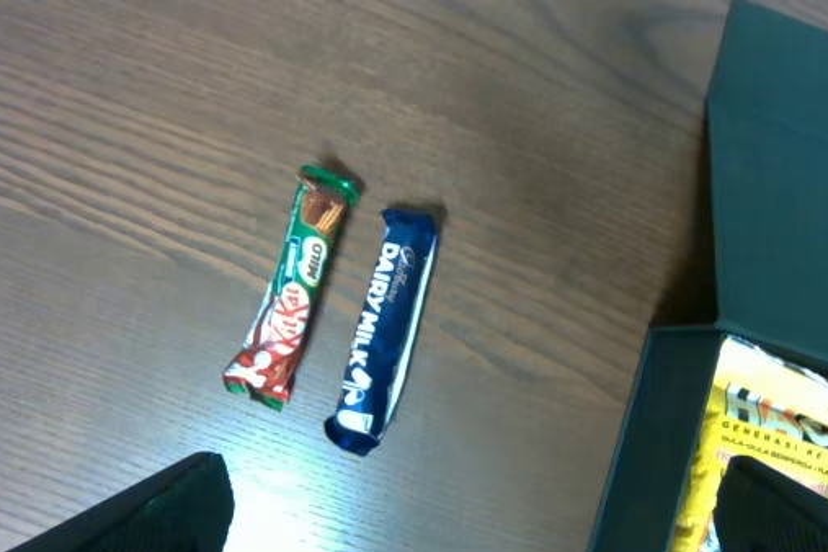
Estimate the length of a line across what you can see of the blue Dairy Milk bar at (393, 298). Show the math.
Actual span ≈ 14.5 cm
Edges: (352, 451), (418, 209)
Span in the image = √((418 − 352)² + (451 − 209)²) = 251 px
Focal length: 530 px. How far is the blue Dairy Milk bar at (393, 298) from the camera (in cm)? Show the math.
Distance from the camera = focal length × actual span ÷ span in the image = 530 × 14.5 ÷ 251 = 30.6 cm
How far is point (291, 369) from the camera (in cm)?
30.7
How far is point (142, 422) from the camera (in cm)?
31.1
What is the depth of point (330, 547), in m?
0.317
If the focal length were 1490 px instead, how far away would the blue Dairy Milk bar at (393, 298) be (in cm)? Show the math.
Distance from the camera = focal length × actual span ÷ span in the image = 1490 × 14.5 ÷ 251 = 86.1 cm
